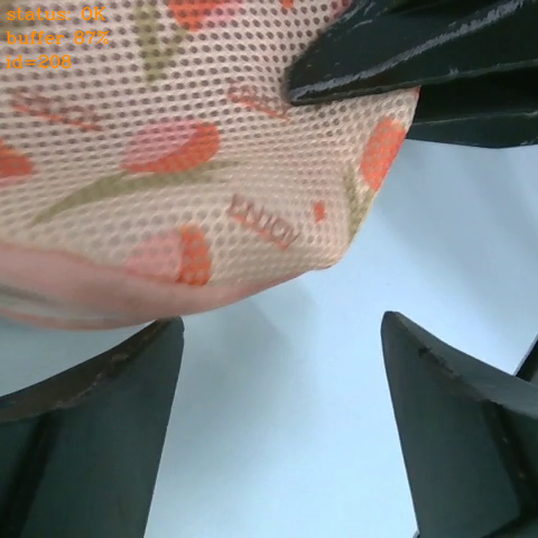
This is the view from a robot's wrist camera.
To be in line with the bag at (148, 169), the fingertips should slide 0.037 metres left.
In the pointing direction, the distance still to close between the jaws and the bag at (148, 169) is 0.019 metres.
